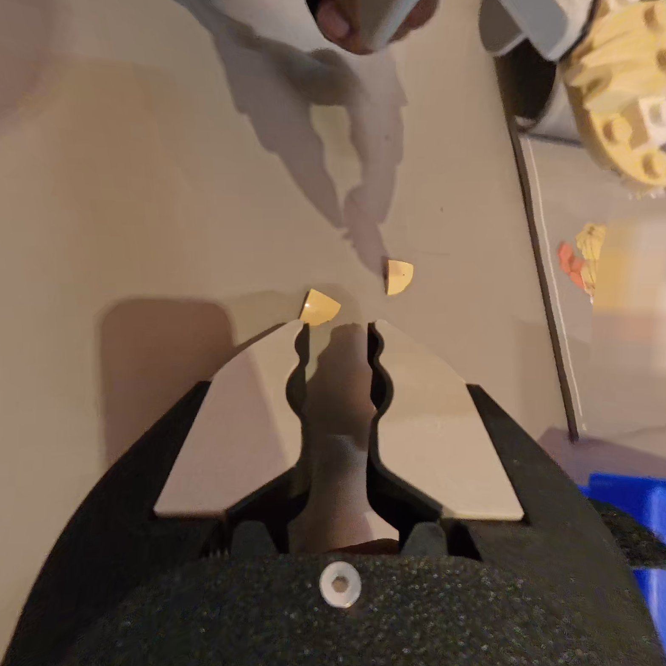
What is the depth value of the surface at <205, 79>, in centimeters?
16.6 centimeters.
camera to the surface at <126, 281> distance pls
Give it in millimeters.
137 millimeters.
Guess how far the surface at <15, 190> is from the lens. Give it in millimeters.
133 millimeters.
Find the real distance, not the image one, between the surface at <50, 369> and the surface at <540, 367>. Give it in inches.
8.9 inches.
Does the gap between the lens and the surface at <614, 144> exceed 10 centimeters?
No.
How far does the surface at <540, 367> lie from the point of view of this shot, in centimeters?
18.8 centimeters.
